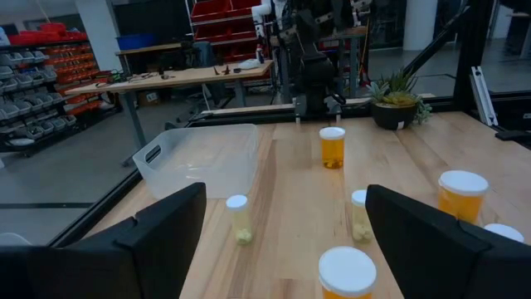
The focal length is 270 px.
the round white cap at column 333, row 133 sideways correction: 4.1 inches to the right
fingers to the round white cap at column 333, row 133 forward along the gripper's pointing direction: 14.1 inches
